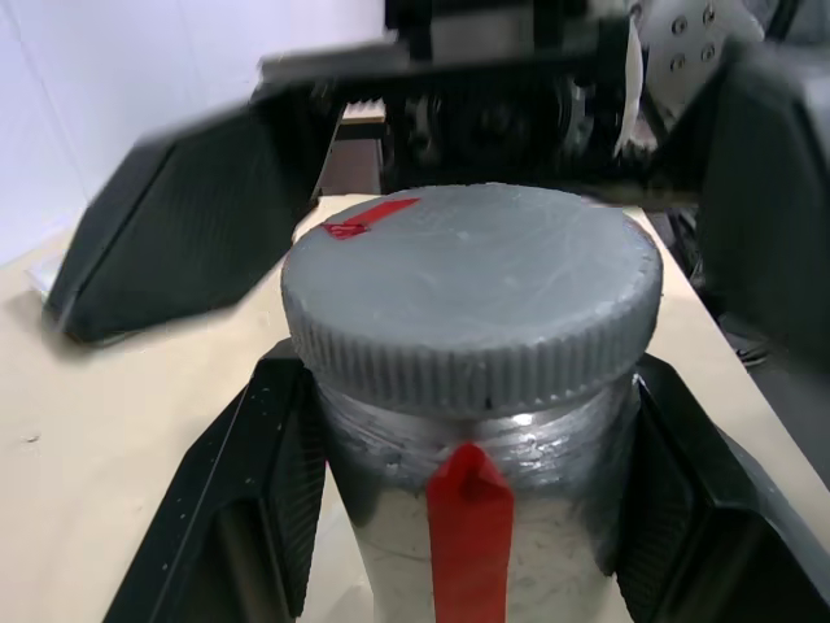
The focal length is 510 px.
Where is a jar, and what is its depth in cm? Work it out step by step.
Location: (474, 547)
Edge pixels: (322, 403), (636, 403)
Apparent size = 636 - 322 = 314 px
Physical size ~ 4.1 cm
Depth = focal length * physical size / apparent size = 510 * 4.1 / 314 = 6.7 cm
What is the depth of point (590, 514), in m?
0.066
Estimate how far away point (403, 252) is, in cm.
6.8
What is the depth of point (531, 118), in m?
0.108
